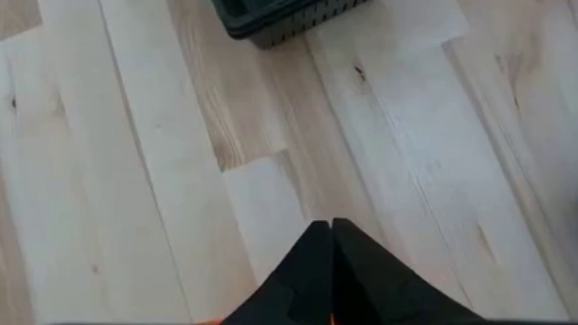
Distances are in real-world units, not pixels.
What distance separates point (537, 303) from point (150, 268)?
0.733ft

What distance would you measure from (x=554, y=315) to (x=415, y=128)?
0.128 meters

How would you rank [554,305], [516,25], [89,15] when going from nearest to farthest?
[554,305]
[516,25]
[89,15]

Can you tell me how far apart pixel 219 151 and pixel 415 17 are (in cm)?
15.1

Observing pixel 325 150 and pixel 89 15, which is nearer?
pixel 325 150

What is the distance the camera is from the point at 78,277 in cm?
26.5

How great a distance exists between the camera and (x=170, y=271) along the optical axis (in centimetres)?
26.0

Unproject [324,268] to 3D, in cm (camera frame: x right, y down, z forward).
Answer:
(0.6, 1.9, 7.7)

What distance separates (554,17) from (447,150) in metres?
0.108

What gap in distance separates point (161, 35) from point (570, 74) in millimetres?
260

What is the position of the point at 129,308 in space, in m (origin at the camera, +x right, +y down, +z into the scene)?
(-0.097, 0.088, 0.258)

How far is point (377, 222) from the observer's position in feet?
0.831

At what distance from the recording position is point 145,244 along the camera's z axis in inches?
10.41

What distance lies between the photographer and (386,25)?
27.6 cm

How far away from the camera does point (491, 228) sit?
246 millimetres

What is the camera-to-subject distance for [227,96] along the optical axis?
278mm

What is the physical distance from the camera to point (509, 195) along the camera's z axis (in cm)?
24.9

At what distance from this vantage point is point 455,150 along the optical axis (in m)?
0.257

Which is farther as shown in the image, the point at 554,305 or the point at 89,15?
the point at 89,15

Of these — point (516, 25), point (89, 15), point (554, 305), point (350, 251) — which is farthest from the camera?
point (89, 15)

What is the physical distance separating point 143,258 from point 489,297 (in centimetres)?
20.3

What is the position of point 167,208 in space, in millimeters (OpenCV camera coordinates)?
(-76, 29, 267)
